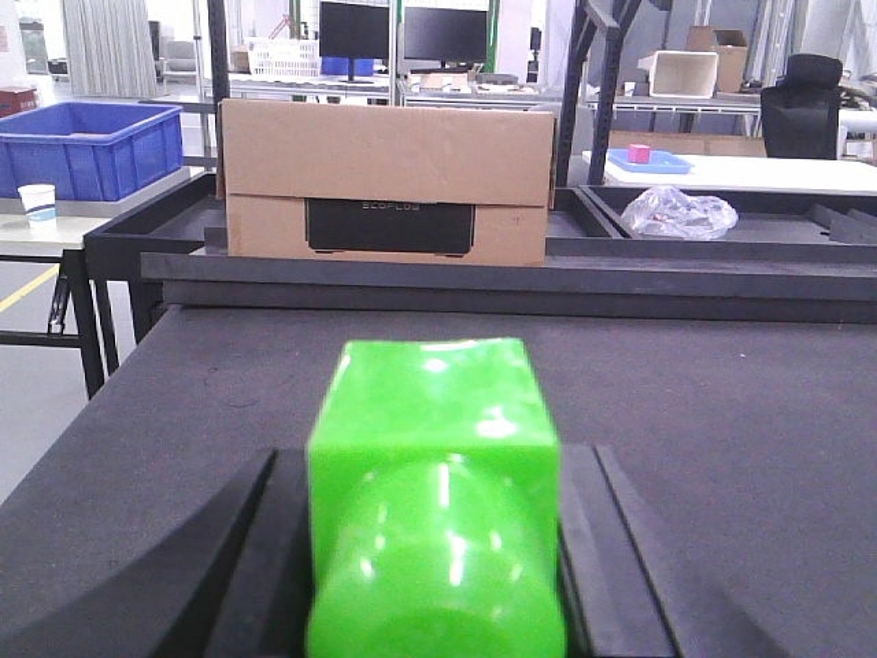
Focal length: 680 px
**Question:** Rotate the picture so its left edge becomes the top. Is the glossy green block at (x=433, y=398) now below or above the paper cup at (x=39, y=204)?
**Answer:** below

**Question:** If the camera image were flipped horizontally, on which side of the glossy green block at (x=433, y=398) would the paper cup at (x=39, y=204) appear, left or right?
**Answer:** right

**Question:** After spinning the image half a turn, is the blue bin at (x=91, y=143) on the left-hand side?
**Answer:** no

